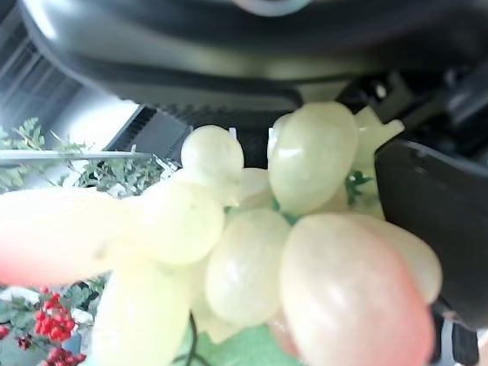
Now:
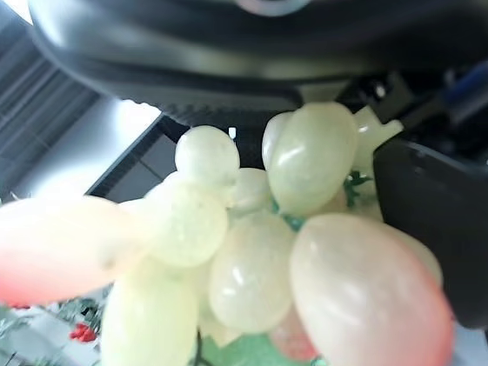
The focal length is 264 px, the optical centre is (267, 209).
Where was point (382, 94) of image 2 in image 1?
on the gripper
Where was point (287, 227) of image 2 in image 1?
moved
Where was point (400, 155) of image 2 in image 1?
on the gripper
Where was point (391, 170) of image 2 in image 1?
on the gripper
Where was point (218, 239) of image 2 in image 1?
moved
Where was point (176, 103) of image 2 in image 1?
on the gripper
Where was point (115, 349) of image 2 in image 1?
moved
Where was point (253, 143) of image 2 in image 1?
hidden
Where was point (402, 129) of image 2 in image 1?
on the gripper
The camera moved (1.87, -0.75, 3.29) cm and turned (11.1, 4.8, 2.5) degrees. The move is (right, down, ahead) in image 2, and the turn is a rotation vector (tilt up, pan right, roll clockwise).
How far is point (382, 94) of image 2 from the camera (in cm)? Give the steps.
In image 1: it moves with the camera, so can't triangulate
Estimated depth ≈ 5.7 cm
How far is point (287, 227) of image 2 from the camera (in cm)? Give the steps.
In image 1: it moved, so can't triangulate
Estimated depth ≈ 7.2 cm
